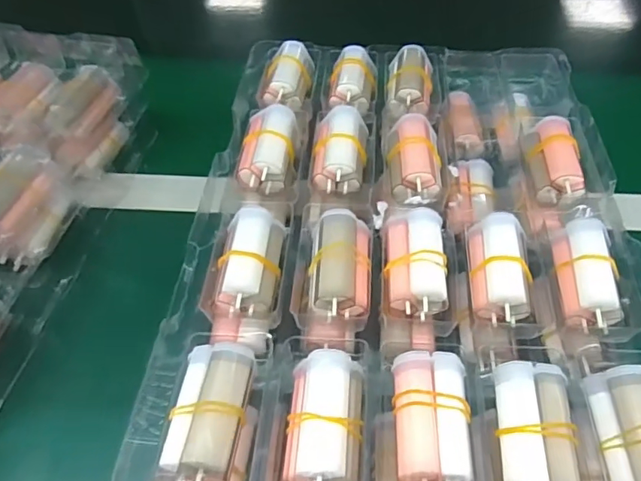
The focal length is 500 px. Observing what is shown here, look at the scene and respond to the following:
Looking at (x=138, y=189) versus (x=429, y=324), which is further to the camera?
(x=138, y=189)

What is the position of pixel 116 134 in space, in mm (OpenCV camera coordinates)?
(-171, -90, 437)

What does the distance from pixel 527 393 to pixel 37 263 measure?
32.4cm

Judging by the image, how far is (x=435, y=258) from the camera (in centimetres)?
28.8

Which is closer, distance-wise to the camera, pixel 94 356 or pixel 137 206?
pixel 94 356

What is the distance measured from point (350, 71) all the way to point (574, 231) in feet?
0.728

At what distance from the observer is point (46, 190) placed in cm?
37.0

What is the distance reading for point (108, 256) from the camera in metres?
0.406

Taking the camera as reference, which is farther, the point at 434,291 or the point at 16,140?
the point at 16,140

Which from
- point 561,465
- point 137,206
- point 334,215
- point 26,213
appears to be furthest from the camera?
point 137,206

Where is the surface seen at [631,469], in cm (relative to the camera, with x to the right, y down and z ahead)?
(14.4, 10.6, 22.2)

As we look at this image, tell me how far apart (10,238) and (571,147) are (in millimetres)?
382

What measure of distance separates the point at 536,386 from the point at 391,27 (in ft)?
4.131

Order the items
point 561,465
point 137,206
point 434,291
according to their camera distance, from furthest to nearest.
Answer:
point 137,206
point 434,291
point 561,465

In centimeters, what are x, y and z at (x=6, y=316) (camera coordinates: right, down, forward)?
(-20.0, 4.9, 33.7)

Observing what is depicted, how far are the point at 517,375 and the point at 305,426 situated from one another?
10.9cm

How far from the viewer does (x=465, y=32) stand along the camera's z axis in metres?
1.304

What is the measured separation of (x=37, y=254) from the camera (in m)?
0.358

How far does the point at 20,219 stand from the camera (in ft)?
1.160

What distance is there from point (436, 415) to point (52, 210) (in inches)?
11.89

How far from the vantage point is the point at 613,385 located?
0.799 feet

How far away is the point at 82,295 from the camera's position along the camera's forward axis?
1.250ft

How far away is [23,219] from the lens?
0.355 meters
